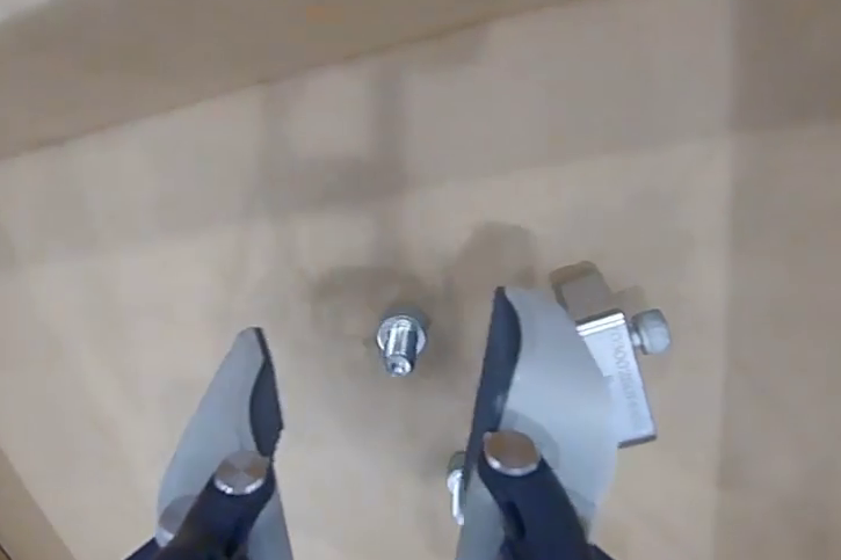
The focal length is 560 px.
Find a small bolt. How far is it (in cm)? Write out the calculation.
Position in the image: (403, 334)
Endpoints: (401, 313), (401, 376)
Apparent span = 376 − 313 = 63 px
Actual span ≈ 1.6 cm
Distance = focal length × actual span ÷ apparent span = 560 × 1.6 ÷ 63 = 14.2 cm
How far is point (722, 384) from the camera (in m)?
0.140
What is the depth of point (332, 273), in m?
0.140
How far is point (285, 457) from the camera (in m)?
0.169
